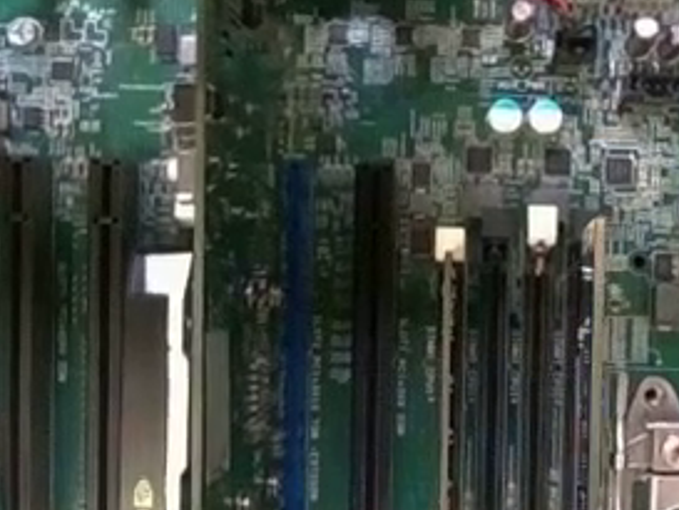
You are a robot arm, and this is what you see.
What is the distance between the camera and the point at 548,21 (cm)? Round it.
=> roughly 23 centimetres
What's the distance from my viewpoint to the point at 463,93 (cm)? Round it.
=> roughly 24 centimetres
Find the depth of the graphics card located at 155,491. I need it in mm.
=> roughly 170 millimetres
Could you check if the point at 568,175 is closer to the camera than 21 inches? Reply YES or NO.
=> YES
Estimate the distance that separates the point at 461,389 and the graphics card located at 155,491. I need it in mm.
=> roughly 84 millimetres
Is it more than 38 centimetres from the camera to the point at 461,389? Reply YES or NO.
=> NO
